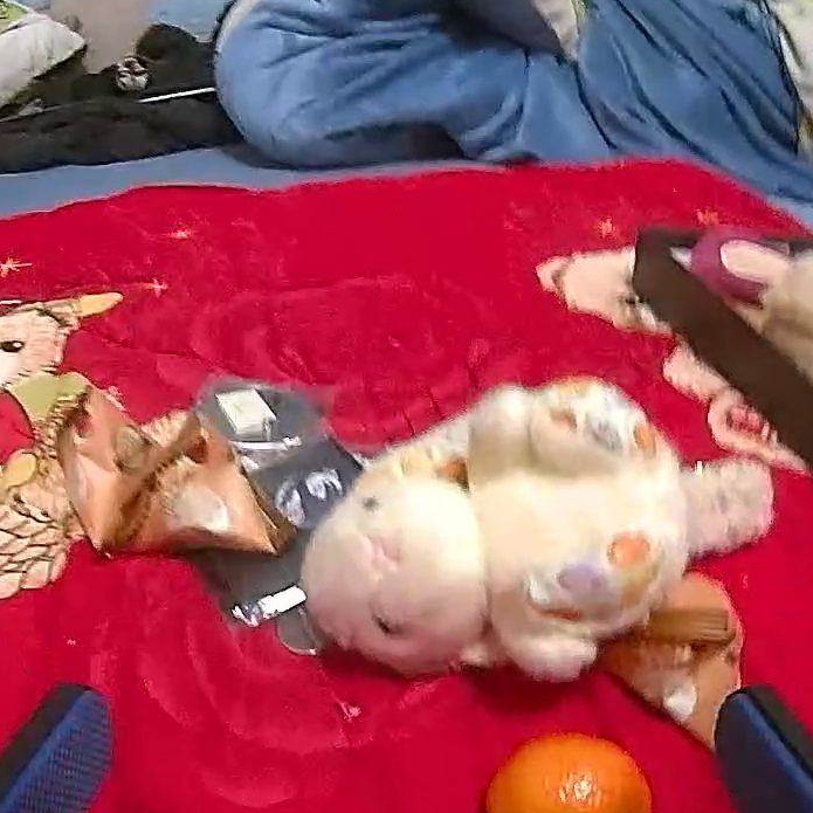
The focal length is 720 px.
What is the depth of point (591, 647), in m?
0.170
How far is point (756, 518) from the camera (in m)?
0.240
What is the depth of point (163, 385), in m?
0.323
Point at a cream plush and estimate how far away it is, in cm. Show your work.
Position in the image: (524, 531)
Endpoints: (365, 654), (655, 431)
Apparent size = sqrt((655 - 365)^2 + (654 - 431)^2) = 366 px
Actual size: about 9.7 cm
Depth = focal length * actual size / apparent size = 720 * 9.7 / 366 = 19.1 cm
